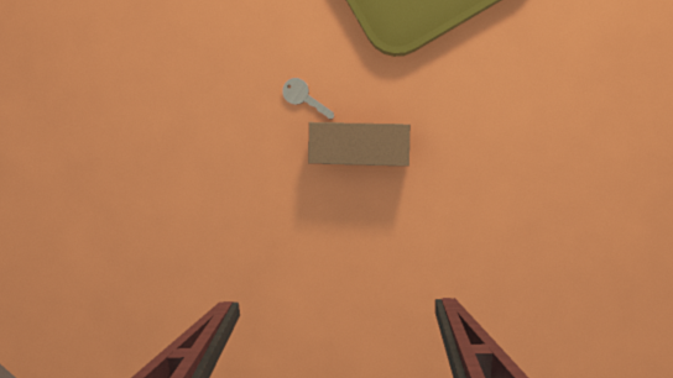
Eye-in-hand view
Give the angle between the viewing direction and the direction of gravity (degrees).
9 degrees
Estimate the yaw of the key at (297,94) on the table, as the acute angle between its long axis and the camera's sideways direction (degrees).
44 degrees
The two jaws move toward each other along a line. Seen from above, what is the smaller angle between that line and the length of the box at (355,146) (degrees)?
3 degrees
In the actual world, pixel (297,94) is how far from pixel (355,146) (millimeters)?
83 mm
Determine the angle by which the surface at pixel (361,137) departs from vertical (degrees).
90 degrees
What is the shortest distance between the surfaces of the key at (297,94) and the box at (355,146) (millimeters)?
6 mm
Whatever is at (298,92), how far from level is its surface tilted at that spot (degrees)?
0 degrees
